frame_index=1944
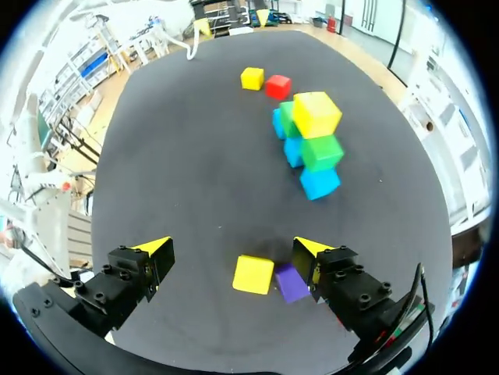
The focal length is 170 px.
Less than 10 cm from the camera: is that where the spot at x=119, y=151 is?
no

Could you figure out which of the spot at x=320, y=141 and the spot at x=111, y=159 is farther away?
the spot at x=111, y=159

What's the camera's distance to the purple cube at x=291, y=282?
11.4 cm

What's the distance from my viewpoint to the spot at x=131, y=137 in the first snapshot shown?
25.2 cm

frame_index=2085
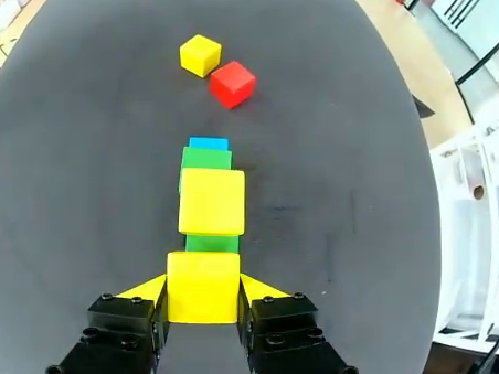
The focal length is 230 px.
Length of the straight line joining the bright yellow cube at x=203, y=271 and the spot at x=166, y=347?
11.8 cm

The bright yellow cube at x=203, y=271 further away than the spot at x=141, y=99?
no

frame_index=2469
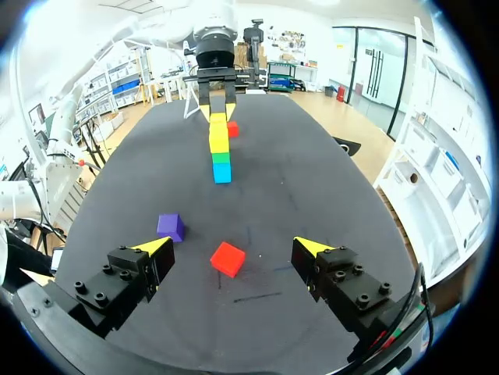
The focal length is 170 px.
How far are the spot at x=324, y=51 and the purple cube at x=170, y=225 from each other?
543.7 cm

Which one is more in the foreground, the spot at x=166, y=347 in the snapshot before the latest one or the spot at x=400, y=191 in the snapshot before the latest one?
the spot at x=166, y=347 in the snapshot before the latest one

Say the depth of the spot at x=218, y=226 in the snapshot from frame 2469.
23.7 cm

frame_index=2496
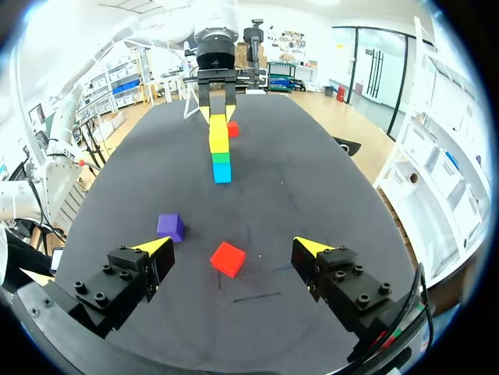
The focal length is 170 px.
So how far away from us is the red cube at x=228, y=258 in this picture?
17.3 cm

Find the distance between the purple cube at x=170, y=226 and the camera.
20.1 cm

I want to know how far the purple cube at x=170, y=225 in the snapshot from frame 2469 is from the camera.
20.2 cm

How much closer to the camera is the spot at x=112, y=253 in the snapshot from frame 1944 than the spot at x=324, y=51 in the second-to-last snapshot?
307.5 cm

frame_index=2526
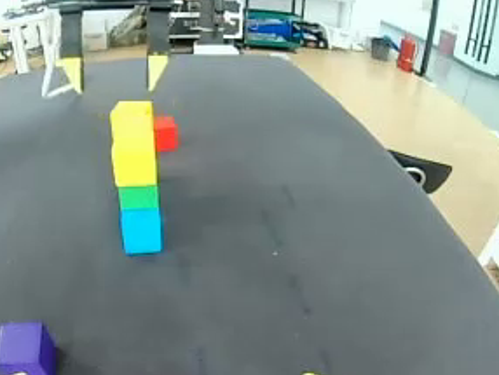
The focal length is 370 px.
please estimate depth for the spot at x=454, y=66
375.6 cm

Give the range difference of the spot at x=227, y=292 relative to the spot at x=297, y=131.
-23.4 cm

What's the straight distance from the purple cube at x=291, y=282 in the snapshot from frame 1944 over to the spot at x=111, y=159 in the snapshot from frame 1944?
33.6 cm

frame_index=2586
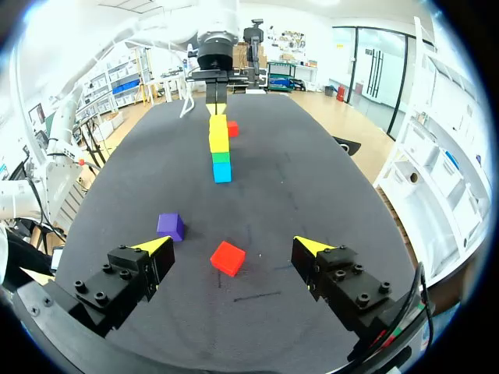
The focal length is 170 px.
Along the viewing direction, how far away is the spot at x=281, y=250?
20.7 cm

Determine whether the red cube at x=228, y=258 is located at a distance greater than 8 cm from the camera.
yes

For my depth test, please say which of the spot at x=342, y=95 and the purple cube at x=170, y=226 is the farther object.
the spot at x=342, y=95

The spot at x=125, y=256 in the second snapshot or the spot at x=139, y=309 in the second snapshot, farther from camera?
the spot at x=125, y=256 in the second snapshot

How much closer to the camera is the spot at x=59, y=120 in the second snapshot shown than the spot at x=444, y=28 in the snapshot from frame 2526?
360.7 cm

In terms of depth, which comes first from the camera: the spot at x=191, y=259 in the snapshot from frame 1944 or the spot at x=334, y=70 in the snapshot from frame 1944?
the spot at x=191, y=259 in the snapshot from frame 1944

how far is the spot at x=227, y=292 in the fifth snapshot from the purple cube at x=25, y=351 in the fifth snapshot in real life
14.8 cm

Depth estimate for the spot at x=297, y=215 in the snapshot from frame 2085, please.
20.4 cm

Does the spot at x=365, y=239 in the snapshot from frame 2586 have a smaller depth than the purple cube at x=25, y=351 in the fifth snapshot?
no

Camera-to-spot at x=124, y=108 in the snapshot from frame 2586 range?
362.1 cm

